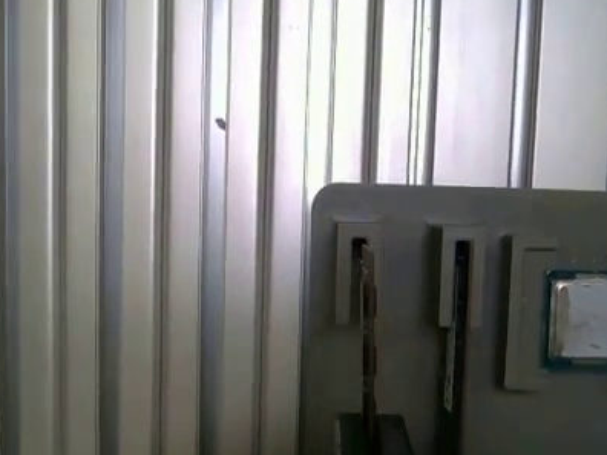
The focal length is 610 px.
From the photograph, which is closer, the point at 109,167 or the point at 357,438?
the point at 357,438

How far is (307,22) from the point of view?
0.234 metres

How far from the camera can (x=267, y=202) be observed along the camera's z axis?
23.6 cm

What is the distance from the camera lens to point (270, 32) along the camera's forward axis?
0.770 ft

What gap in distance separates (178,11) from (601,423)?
22.8cm

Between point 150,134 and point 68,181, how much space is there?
3.7 cm

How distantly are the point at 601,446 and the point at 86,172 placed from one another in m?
0.227

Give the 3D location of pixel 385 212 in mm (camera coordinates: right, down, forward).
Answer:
(31, -6, 226)

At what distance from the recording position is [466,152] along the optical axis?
0.234m

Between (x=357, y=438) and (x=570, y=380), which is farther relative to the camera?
(x=570, y=380)

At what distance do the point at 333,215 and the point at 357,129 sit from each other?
0.035 meters

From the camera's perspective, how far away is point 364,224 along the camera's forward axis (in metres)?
0.210

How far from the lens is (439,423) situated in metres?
0.230

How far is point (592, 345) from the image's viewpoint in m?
0.215

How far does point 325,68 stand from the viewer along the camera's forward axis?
0.769 ft

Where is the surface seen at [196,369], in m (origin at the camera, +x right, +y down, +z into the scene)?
(-0.042, 0.056, 0.237)

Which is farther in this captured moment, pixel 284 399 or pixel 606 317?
pixel 284 399

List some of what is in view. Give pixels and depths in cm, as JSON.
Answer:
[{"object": "small square silver chip", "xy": [592, 320], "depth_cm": 21.5}, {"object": "ribbed metal table", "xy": [63, 278], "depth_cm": 23.8}]
